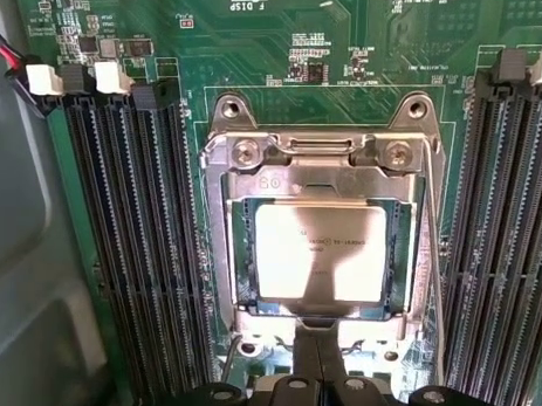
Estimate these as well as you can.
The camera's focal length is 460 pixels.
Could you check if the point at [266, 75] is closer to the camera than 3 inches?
no

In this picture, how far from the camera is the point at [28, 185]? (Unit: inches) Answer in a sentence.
The range from the camera to the point at [28, 185] is 6.0 inches.

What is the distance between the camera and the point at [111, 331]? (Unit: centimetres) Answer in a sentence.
The distance from the camera to the point at [111, 331] is 19.0 centimetres.

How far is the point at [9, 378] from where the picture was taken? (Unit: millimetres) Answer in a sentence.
The point at [9, 378] sits 143 millimetres from the camera.

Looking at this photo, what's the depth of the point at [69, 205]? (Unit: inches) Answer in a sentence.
From the viewpoint of this photo, the point at [69, 205] is 6.6 inches away.

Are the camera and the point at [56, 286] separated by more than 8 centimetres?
yes

